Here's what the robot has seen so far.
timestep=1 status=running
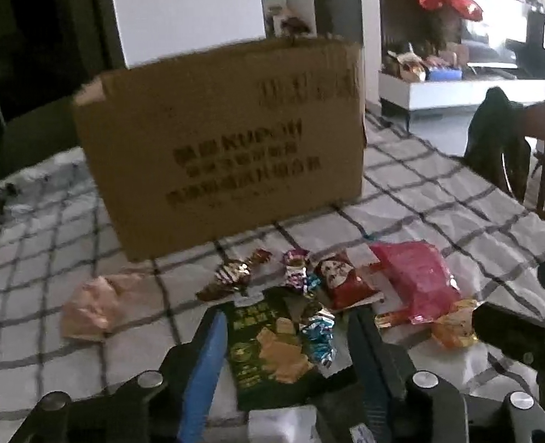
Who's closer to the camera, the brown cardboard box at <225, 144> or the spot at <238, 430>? The spot at <238, 430>
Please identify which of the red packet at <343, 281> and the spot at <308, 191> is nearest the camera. The red packet at <343, 281>
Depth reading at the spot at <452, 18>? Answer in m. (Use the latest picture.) 1.962 m
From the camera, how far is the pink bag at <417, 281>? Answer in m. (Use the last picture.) 0.200 m
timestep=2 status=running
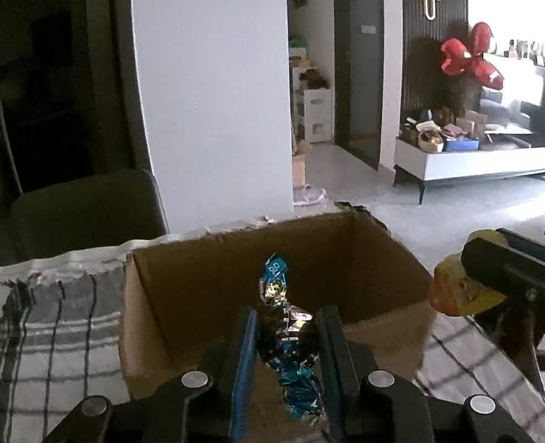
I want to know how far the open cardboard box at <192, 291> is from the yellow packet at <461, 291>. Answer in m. 0.256 m
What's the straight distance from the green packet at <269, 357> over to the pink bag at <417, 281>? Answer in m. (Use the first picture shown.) 0.105 m
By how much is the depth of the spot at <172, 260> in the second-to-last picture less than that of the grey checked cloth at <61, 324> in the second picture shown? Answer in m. 0.126 m
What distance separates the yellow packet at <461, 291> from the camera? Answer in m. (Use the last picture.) 0.128 m
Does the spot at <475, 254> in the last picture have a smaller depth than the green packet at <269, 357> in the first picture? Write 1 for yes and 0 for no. 1
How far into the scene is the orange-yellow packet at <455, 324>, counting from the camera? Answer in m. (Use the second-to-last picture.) 0.179 m
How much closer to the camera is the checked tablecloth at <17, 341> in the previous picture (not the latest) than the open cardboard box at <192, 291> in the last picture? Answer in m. 0.104 m
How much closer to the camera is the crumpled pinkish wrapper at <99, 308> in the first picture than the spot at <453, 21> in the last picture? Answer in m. 1.778 m
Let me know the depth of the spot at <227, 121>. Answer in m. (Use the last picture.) 1.295 m
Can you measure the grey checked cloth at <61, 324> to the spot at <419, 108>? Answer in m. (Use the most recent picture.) 2.589 m
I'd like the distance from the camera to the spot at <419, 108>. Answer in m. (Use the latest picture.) 2.306 m
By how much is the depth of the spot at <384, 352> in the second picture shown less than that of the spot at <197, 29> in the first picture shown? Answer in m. 0.959 m
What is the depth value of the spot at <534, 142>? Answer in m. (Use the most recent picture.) 2.410 m
